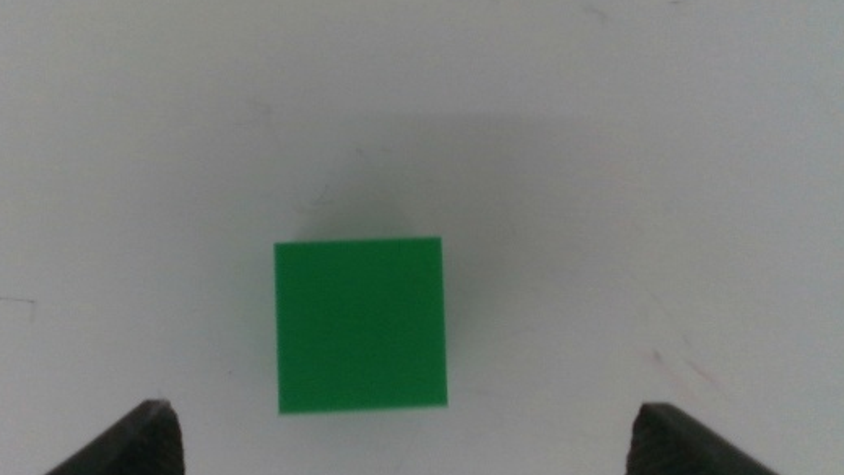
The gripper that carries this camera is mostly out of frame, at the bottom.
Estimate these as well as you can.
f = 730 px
Q: What's the remaining forward stroke to the green cube at <358, 285> (inches)? Return JSON.
A: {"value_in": 4.1}
Q: How far must I translate sideways so my jaws align with the green cube at <358, 285> (inches)? Return JSON. Use signs: + is right.
A: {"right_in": -0.4}
